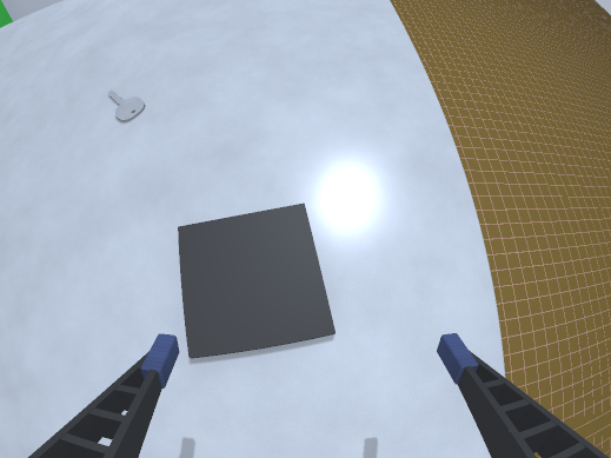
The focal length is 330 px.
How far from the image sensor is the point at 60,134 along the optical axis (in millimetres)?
240

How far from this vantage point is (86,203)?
0.687 ft

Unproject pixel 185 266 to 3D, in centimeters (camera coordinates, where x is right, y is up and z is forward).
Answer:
(-7.1, -2.3, 18.6)

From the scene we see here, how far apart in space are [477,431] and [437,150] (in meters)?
0.20

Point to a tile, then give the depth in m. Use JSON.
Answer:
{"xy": [252, 283], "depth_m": 0.183}

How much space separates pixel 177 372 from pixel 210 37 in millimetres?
316

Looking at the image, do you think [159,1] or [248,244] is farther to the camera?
[159,1]

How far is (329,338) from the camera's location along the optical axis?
0.18 metres

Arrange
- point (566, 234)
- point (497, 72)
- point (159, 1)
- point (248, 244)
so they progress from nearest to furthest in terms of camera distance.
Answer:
point (248, 244), point (159, 1), point (566, 234), point (497, 72)

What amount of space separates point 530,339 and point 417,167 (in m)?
1.02

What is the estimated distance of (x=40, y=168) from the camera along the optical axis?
223mm

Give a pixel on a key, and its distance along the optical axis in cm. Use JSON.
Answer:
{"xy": [127, 107], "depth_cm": 24.7}

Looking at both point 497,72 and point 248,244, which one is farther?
point 497,72

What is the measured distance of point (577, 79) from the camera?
1.51 m

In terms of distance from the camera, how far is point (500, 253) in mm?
1003

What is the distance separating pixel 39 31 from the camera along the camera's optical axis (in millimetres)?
348

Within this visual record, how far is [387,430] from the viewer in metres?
0.15

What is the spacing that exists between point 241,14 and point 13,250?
33.8 centimetres

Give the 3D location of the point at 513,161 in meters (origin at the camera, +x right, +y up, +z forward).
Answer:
(0.884, 0.270, 1.174)
